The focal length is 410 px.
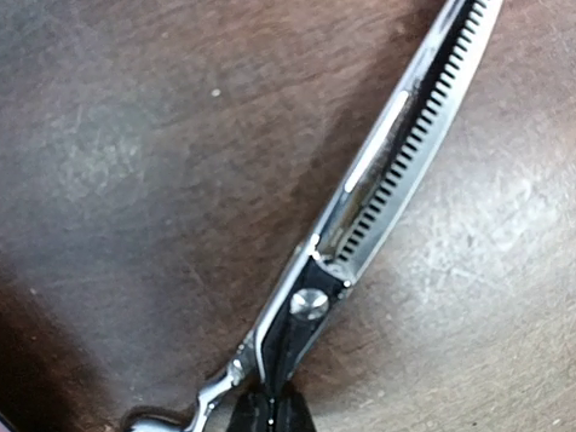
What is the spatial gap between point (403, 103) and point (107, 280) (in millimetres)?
72

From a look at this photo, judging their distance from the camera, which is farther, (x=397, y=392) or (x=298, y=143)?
(x=397, y=392)

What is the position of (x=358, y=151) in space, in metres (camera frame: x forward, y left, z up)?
(0.075, -0.013, 0.012)

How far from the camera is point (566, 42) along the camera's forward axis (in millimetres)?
67

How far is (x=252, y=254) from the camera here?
0.082 m

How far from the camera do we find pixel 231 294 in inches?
3.35

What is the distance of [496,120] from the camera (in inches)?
2.86

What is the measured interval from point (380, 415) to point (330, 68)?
0.086 metres

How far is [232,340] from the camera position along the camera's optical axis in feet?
0.292

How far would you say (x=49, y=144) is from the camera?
74 mm

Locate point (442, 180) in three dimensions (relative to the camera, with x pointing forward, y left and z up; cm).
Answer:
(7.7, -3.1, 0.7)

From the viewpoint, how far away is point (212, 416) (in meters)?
0.097

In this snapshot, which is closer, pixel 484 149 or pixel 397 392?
pixel 484 149

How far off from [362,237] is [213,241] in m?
0.029

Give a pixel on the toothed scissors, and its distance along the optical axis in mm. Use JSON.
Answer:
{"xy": [401, 140], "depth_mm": 71}

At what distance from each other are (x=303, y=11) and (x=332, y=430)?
100 millimetres

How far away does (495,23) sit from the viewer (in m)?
0.066
